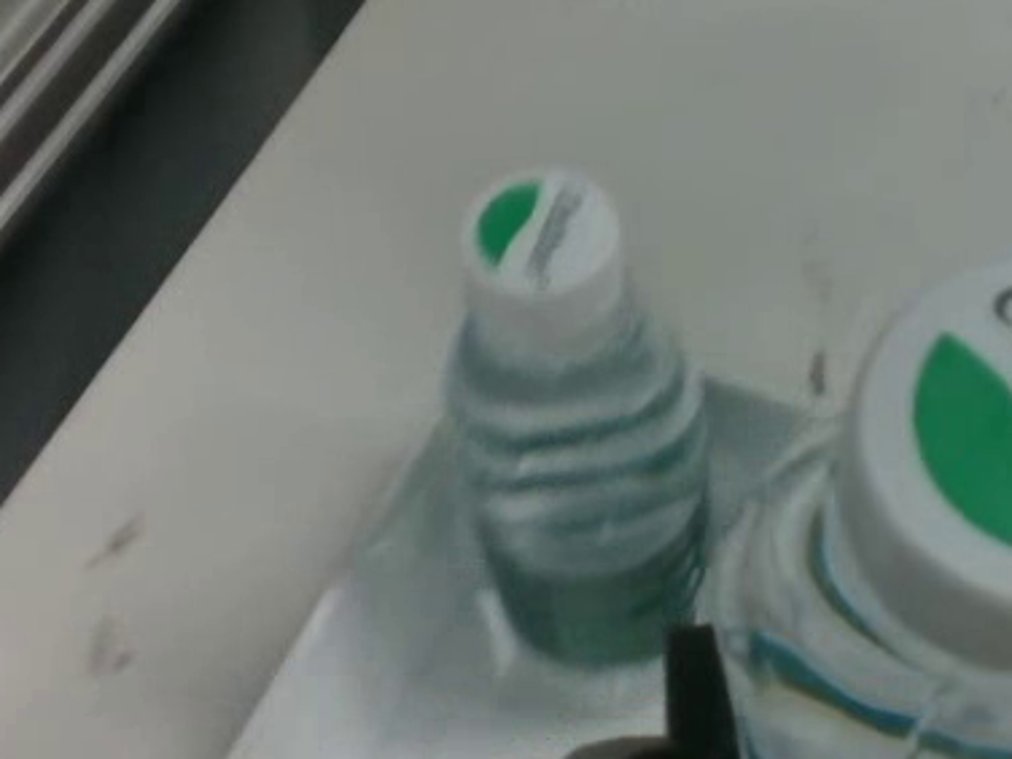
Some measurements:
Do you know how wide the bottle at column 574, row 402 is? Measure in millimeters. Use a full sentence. A grasp on the bottle at column 574, row 402 requires a jaw opening of about 55 mm.
